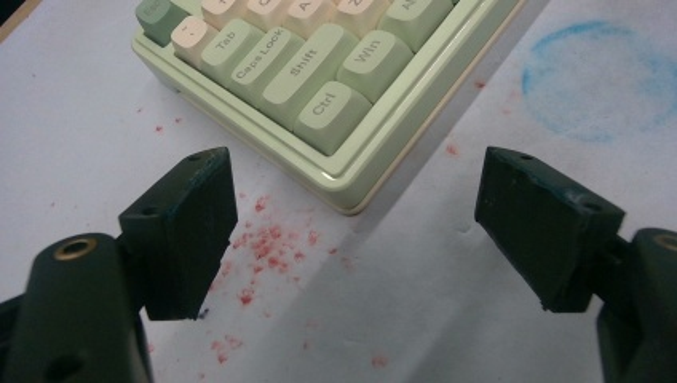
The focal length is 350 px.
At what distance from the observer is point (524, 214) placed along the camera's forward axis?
0.091m

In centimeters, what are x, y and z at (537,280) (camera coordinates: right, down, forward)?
(5.0, 2.2, 8.7)

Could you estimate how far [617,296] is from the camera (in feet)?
0.233

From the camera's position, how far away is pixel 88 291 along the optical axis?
0.193ft

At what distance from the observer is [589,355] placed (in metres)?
0.124

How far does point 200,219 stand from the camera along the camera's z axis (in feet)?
0.282

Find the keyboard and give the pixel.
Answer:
[336,102]

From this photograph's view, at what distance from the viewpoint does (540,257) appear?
0.086 metres

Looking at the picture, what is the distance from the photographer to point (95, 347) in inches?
1.94

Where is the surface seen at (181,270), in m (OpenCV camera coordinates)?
(-0.035, 0.017, 0.076)

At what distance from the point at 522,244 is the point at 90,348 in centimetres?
9.5

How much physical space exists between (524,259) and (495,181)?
0.024 metres

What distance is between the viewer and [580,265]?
7.6cm

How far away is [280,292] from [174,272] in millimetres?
92
